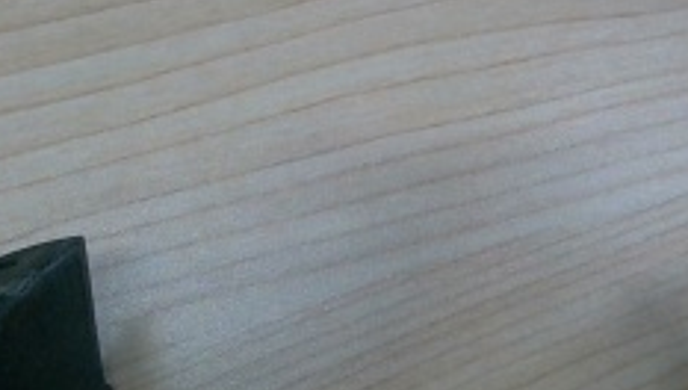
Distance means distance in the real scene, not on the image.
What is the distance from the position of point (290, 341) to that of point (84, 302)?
0.109ft

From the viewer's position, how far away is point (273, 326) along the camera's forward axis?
0.102 metres

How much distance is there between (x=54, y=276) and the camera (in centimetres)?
7.6

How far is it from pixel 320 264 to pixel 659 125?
69 millimetres

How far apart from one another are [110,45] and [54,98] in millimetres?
15

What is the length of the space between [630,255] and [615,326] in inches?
0.52

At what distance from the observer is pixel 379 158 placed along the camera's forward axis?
0.383ft

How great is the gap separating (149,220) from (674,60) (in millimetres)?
105

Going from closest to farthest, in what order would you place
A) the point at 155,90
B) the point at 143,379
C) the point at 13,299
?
the point at 13,299, the point at 143,379, the point at 155,90

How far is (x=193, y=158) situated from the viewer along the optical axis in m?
0.116

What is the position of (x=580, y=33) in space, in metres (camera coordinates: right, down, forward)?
(0.048, -0.032, 0.131)

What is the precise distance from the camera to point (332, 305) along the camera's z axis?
10.4cm

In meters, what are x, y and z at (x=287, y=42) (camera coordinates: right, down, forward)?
(-0.011, -0.030, 0.129)

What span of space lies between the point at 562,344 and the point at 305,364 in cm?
4.2

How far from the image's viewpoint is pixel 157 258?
0.352 feet

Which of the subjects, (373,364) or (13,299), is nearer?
(13,299)

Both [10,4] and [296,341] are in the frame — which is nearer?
[296,341]

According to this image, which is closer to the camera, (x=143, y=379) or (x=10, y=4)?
(x=143, y=379)

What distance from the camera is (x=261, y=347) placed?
0.101m

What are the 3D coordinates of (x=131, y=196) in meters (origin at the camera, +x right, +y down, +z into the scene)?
(-0.037, 0.000, 0.113)

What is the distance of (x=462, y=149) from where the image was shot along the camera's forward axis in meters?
0.118

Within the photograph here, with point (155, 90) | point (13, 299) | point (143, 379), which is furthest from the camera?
point (155, 90)

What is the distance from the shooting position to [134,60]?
126 mm
